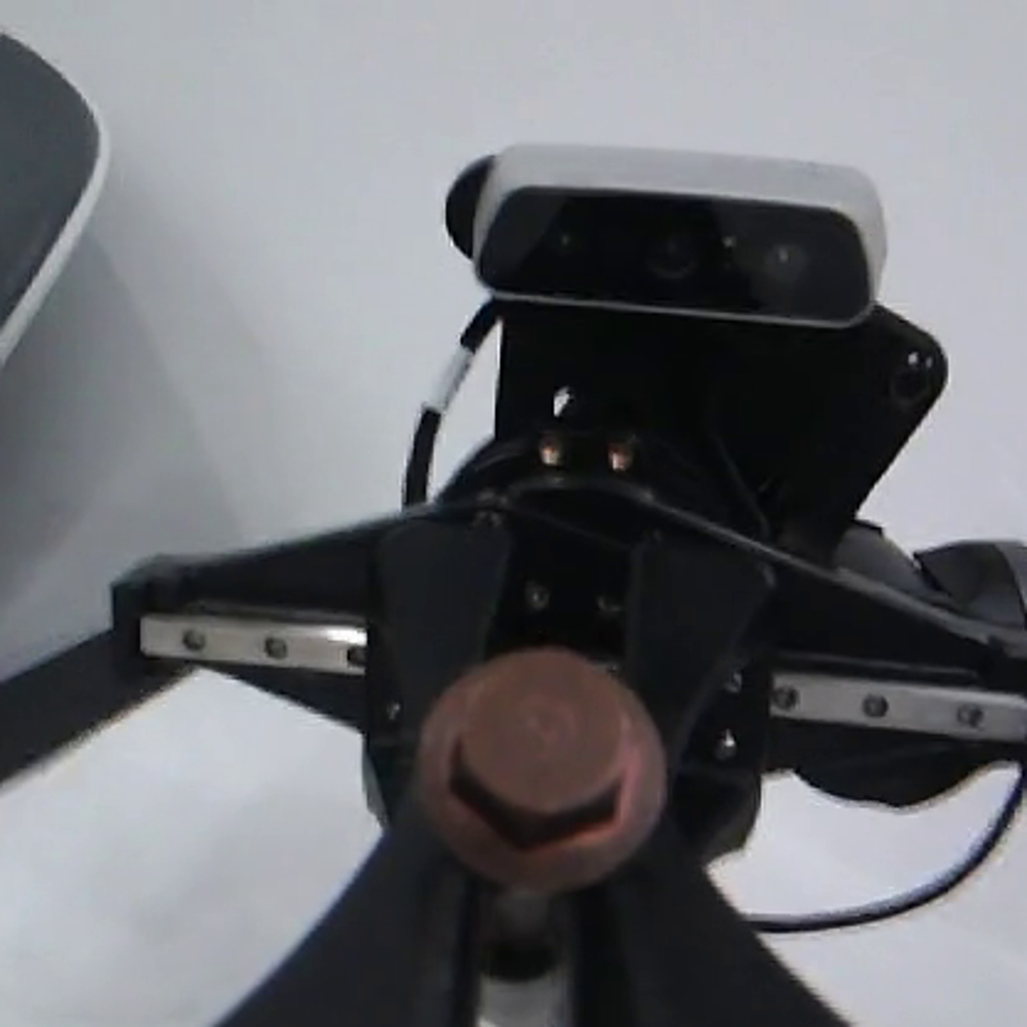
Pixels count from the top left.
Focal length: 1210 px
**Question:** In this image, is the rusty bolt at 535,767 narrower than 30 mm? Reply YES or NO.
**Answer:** YES

